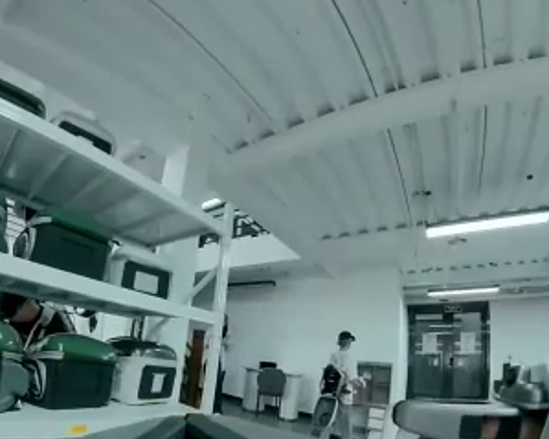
| camera range to the point at (136, 208) | 111 cm |
| 3D dist the point at (234, 48) to the point at (195, 112) | 60 cm |
| front-most of the point at (4, 272), the point at (399, 289) | the point at (4, 272) |
| estimated depth of the point at (234, 48) | 157 cm |
| distance camera to the point at (195, 112) | 200 cm |
| nearest pick (the point at (344, 103), the point at (4, 362)) | the point at (4, 362) |
